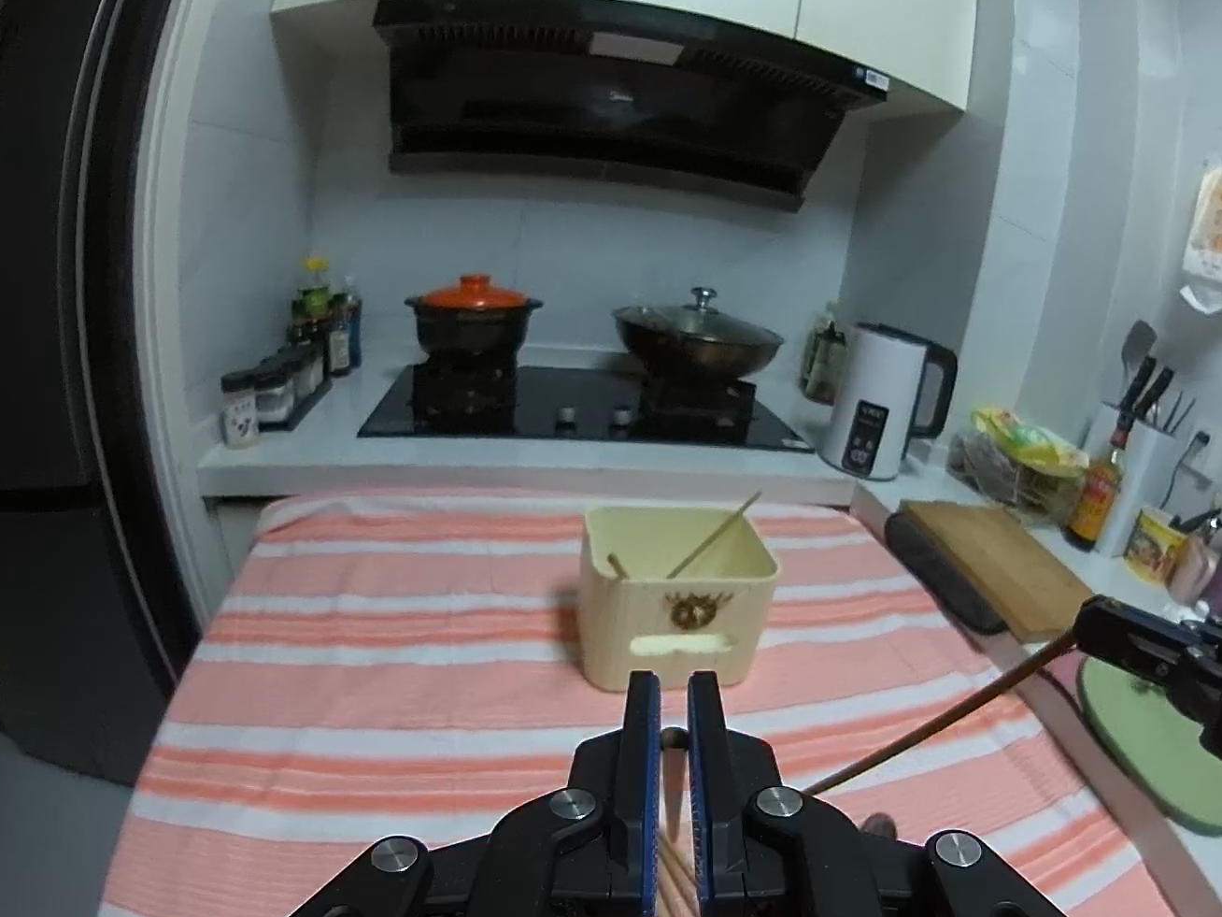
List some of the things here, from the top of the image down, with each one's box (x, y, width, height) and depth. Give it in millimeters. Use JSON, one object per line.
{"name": "orange lidded pot", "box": [405, 274, 137, 90], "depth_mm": 865}
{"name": "white electric kettle", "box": [819, 322, 139, 158], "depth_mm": 862}
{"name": "spice jar", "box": [274, 347, 39, 56], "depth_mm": 799}
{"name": "spice jar", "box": [253, 358, 42, 67], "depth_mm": 736}
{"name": "black gas stove", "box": [359, 362, 454, 91], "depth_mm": 892}
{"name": "spice jar", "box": [220, 370, 40, 78], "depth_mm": 671}
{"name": "sauce bottle", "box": [1064, 414, 68, 137], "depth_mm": 755}
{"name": "wooden cutting board", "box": [902, 501, 189, 141], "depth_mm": 608}

